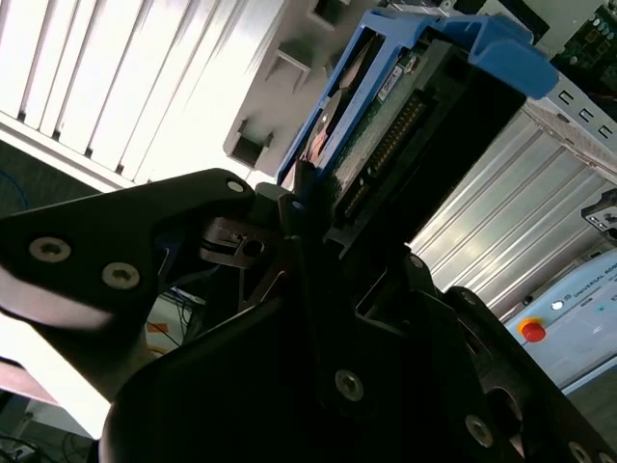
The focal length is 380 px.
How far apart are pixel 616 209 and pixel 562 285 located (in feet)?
0.67

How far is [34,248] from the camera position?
68 millimetres

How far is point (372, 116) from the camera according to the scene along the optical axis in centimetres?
13.0

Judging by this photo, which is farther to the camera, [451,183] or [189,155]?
[189,155]

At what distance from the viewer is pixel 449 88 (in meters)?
0.10

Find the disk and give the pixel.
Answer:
(385, 125)

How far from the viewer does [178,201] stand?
0.316 ft

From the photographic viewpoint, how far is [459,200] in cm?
49.5

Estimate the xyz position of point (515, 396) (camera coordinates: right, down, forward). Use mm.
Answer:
(55, 44, 99)

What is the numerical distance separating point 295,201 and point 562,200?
1.639 feet

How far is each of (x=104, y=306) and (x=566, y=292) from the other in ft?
2.00

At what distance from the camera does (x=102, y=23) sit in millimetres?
393

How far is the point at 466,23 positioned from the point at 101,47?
0.42 metres

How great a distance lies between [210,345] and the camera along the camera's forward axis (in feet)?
0.23

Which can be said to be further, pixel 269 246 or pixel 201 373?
pixel 269 246

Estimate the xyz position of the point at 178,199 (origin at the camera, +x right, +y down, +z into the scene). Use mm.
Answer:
(-33, -8, 97)

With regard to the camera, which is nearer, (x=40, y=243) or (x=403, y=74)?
(x=40, y=243)

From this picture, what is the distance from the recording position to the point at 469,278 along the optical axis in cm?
56.1
